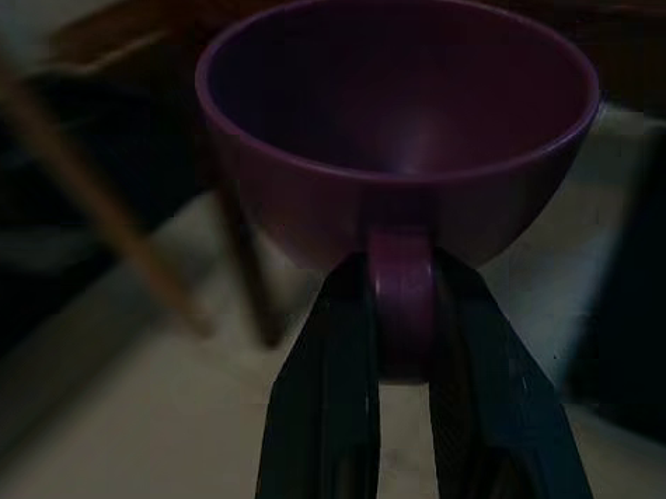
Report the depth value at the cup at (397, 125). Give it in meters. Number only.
0.18

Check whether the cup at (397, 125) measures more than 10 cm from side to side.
no

